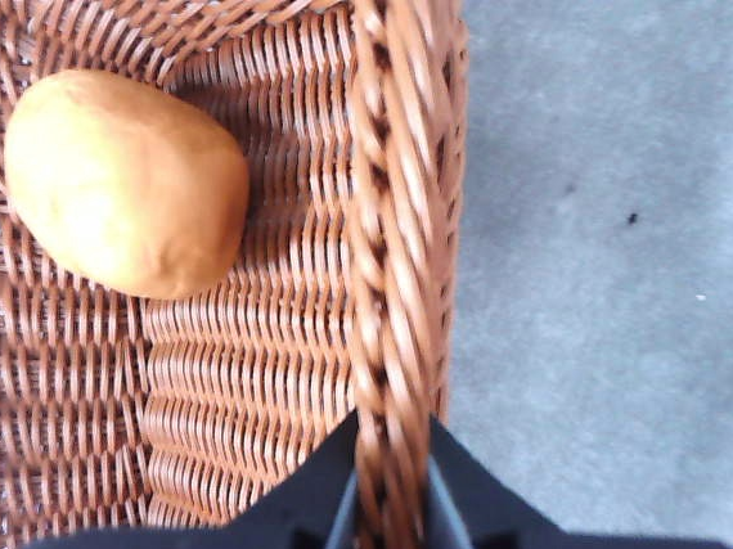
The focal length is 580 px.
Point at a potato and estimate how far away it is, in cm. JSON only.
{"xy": [124, 180], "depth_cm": 14.8}
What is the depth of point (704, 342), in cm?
19.4
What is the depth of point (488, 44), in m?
0.229
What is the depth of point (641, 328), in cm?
20.2
